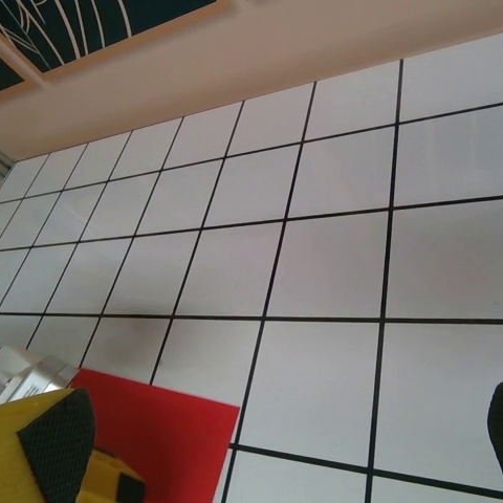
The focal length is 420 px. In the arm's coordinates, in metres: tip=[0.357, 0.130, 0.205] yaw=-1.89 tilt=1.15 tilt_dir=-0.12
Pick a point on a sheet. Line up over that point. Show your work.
Sheet: pixel (161, 419)
Going straight down, the gripper lands at: (431, 499)
Error right in the image ≈ -0.200 m
Error up in the image ≈ 0.068 m
Image right, in the arm's axes = (cos(yaw), sin(yaw)) = (cos(-1.89), sin(-1.89)) = (-0.314, -0.949)
Image up, in the arm's axes = (-sin(yaw), cos(yaw)) = (0.949, -0.314)
Move = error right × image right + error up × image up = -0.200 × (-0.314, -0.949) + 0.068 × (0.949, -0.314) = (0.127, 0.168) m
Target = tip + move = (0.357, 0.130) + (0.127, 0.168) = (0.484, 0.298) m
Length of the move = √(0.127² + 0.168²) = 0.211 m
Lined up to begin with (within 0.02 m)? 0.211 ≥ 0.02, so no
